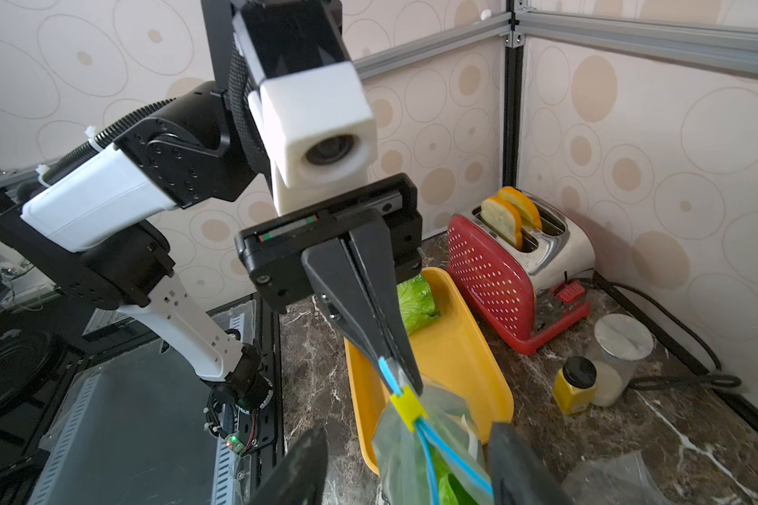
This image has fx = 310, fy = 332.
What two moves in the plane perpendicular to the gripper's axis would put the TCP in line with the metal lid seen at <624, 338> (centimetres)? 29.6 centimeters right and 17.9 centimeters down
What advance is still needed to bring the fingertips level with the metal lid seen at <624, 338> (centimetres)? Around 27.3 centimeters
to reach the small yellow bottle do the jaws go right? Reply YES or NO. YES
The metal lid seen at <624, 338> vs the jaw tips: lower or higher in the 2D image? Higher
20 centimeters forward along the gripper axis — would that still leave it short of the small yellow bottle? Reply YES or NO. YES
